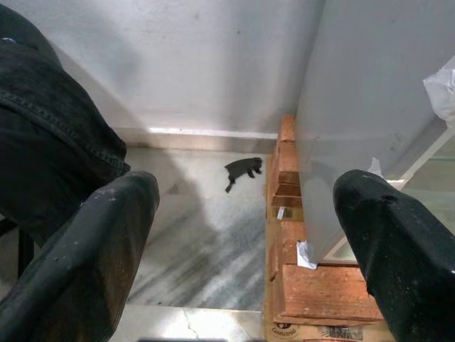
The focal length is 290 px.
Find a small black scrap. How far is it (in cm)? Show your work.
Pixel: (243, 171)
Edge pixels: (228, 178), (261, 159)
Apparent span = √((261 − 228)² + (178 − 159)²) = 38 px
Real span ≈ 13.0 cm
Depth = focal length × real span / apparent span = 290 × 13.0 / 38 = 99.2 cm
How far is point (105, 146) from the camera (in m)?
0.50
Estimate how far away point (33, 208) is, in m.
0.38
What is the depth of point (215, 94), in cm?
80.3
